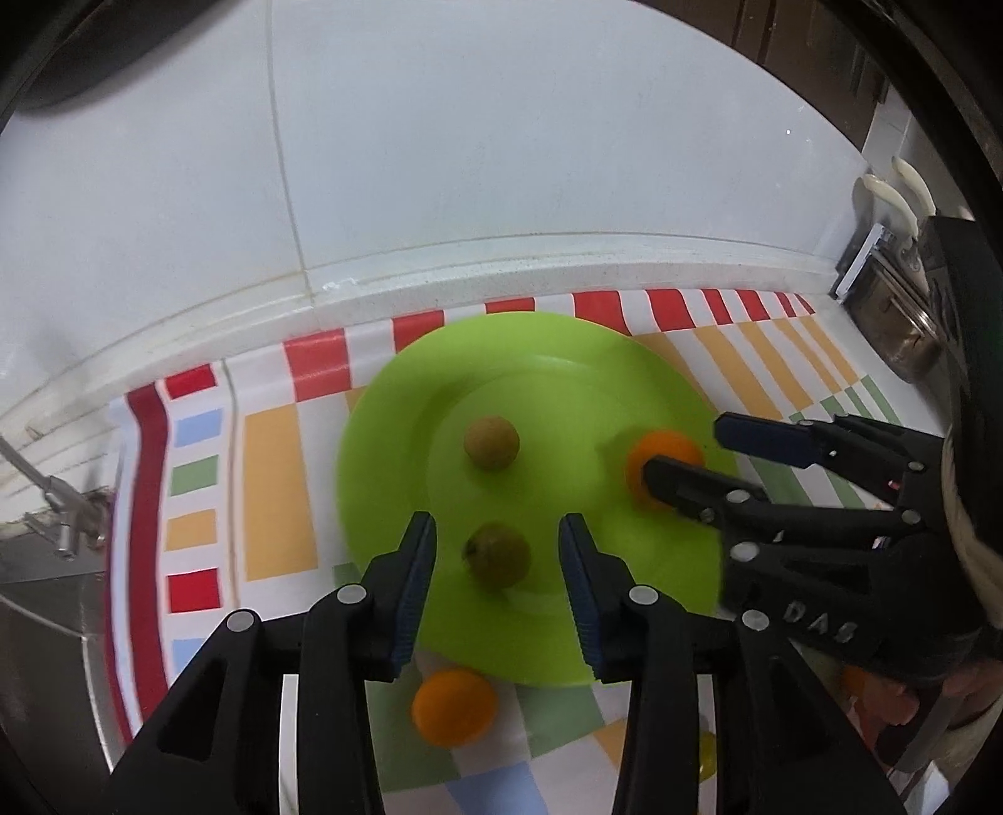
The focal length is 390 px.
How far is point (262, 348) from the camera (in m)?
0.21
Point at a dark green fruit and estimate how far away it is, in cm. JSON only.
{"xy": [498, 555], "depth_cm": 15.1}
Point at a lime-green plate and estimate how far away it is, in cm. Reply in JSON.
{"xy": [564, 388], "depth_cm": 23.4}
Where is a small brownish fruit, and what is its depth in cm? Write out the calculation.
Pixel: (491, 442)
Edges: (491, 415), (491, 472)
Apparent span = 472 − 415 = 57 px
Physical span ≈ 2.8 cm
Depth = focal length × physical span ÷ apparent span = 390 × 2.8 ÷ 57 = 19.2 cm
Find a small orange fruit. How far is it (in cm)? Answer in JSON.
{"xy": [454, 706], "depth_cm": 11.4}
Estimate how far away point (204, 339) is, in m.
0.19
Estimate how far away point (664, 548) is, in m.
0.18
